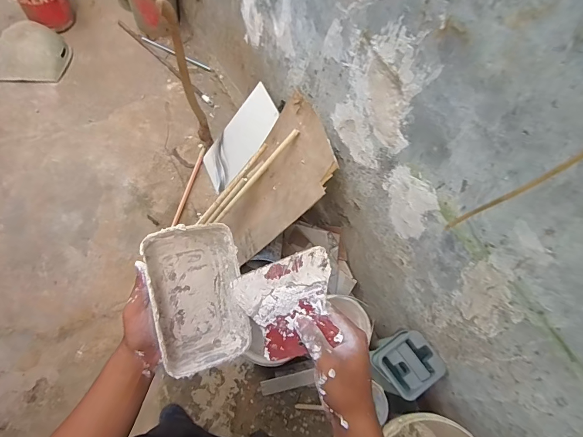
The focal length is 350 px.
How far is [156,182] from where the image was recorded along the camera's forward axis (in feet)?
5.87

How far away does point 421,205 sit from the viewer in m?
0.98

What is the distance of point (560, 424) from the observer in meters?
0.84

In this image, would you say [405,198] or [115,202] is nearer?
[405,198]

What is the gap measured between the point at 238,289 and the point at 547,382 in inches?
32.25

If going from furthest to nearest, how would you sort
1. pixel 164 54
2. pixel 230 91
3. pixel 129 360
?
pixel 164 54 → pixel 230 91 → pixel 129 360

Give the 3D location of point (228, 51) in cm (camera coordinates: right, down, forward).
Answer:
(-34.6, -88.3, 189.4)

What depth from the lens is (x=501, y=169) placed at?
0.74 meters

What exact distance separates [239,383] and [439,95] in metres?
1.21

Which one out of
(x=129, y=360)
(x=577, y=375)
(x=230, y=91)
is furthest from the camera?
(x=230, y=91)

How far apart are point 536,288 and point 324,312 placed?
0.61 m

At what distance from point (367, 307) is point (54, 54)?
8.125 feet

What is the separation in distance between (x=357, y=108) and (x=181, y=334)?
0.88m

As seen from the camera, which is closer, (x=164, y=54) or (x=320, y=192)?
(x=320, y=192)

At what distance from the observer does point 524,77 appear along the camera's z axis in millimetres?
651

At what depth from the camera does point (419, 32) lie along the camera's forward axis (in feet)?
2.63

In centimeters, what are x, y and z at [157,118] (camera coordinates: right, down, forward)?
(-79.7, -58.3, 201.2)

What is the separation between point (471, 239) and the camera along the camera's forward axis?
87.0 centimetres

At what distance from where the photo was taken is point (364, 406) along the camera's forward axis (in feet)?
1.14

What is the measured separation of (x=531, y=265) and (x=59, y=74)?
267.7 centimetres

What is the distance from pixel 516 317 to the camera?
0.84 m

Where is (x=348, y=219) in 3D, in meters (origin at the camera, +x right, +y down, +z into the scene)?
(0.211, 0.011, 1.363)

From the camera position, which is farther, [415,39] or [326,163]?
[326,163]
